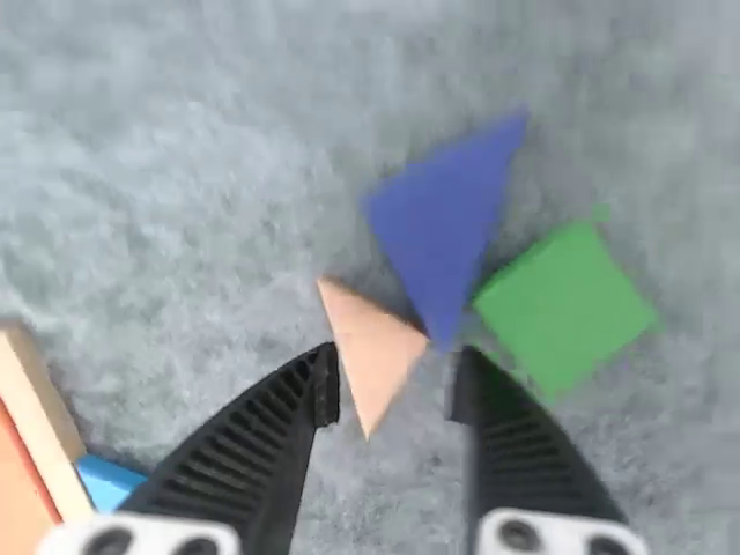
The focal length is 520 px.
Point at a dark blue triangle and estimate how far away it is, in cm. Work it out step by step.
Location: (446, 230)
Endpoints: (376, 190), (493, 236)
Apparent size = sqrt((493 - 376)**2 + (236 - 190)**2) = 126 px
Real size ~ 3.4 cm
Depth = focal length * real size / apparent size = 520 * 3.4 / 126 = 14.0 cm
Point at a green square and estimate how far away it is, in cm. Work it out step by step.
Location: (563, 306)
Endpoints: (505, 349), (620, 268)
Apparent size = sqrt((620 - 505)**2 + (349 - 268)**2) = 141 px
Real size ~ 3.6 cm
Depth = focal length * real size / apparent size = 520 * 3.6 / 141 = 13.3 cm
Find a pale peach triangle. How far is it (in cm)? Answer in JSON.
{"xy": [372, 348], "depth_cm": 14.9}
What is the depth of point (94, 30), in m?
0.140
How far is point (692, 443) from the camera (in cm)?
15.4
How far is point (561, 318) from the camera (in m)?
0.139
